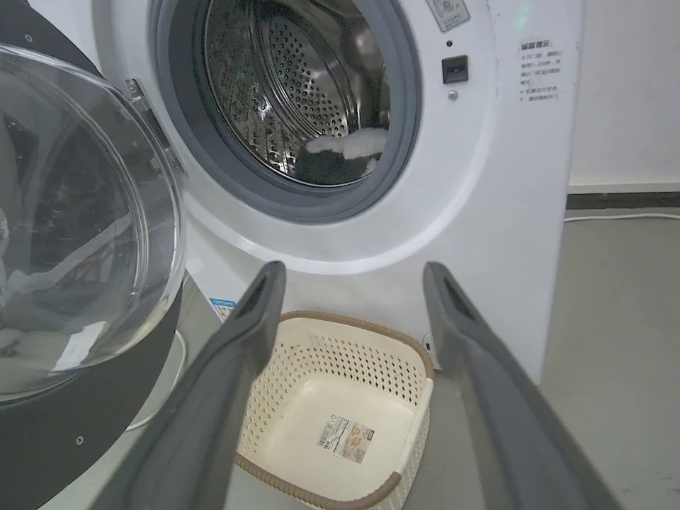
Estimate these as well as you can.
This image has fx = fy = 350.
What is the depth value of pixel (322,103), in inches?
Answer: 30.0 inches
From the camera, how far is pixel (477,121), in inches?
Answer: 13.0 inches
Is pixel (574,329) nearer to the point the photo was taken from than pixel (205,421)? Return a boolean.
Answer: False
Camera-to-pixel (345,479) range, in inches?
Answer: 19.9 inches
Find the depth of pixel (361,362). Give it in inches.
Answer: 23.3 inches
